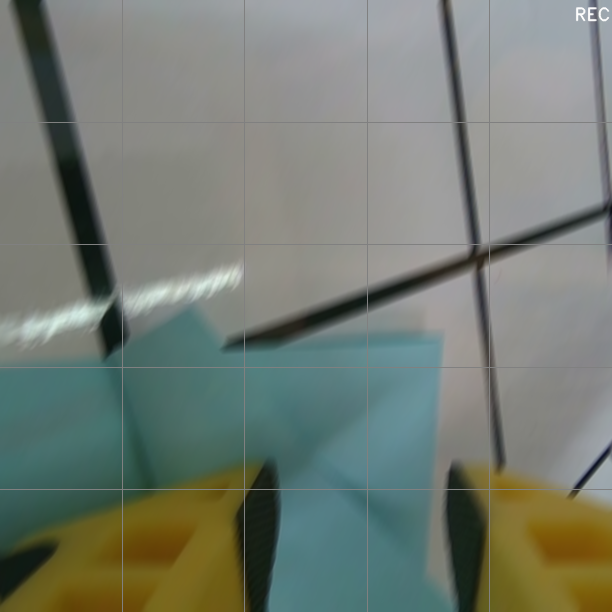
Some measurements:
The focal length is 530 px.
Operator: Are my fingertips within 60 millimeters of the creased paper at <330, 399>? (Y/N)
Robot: Y.
